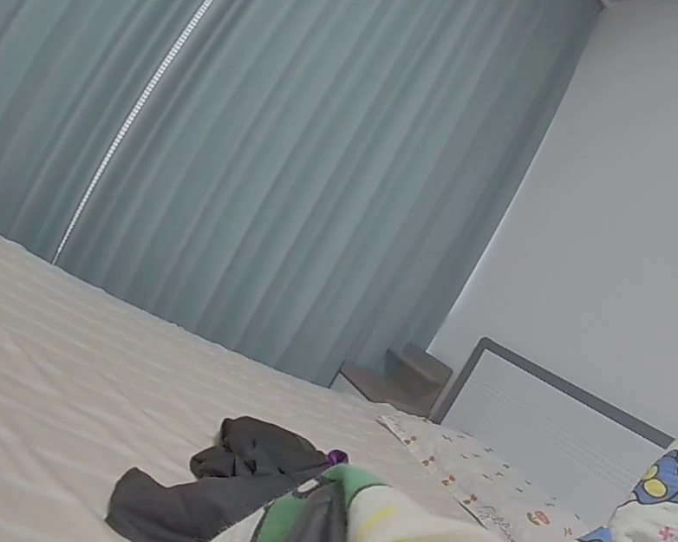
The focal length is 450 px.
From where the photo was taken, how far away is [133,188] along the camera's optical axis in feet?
4.79

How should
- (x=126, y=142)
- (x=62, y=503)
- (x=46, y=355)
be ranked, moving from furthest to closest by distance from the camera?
(x=126, y=142) > (x=46, y=355) > (x=62, y=503)

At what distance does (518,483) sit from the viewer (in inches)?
50.13

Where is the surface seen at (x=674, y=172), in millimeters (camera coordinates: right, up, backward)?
(1317, 381, -1476)

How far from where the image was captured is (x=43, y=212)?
4.426 feet

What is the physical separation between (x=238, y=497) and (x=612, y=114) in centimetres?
217.2

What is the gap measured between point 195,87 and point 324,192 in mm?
630

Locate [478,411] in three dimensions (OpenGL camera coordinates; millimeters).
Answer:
(563, -574, -1740)

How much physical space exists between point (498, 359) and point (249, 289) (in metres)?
1.06

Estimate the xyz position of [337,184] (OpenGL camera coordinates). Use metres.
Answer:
(-0.006, 0.346, -1.773)

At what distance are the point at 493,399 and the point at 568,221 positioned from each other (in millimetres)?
834

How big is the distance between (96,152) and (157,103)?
26.3 centimetres

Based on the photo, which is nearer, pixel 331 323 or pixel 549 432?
pixel 549 432

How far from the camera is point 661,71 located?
1.68 meters

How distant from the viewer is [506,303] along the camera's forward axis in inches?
75.75

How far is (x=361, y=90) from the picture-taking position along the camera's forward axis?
1707 mm

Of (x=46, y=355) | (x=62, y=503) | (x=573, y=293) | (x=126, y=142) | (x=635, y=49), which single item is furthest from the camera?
(x=635, y=49)

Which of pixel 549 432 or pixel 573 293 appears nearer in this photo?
pixel 549 432

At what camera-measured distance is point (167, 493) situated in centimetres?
52.4

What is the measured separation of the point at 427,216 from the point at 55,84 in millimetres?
1556

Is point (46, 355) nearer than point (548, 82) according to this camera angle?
Yes

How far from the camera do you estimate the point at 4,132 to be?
1233 mm

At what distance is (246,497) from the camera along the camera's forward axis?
55.7 centimetres
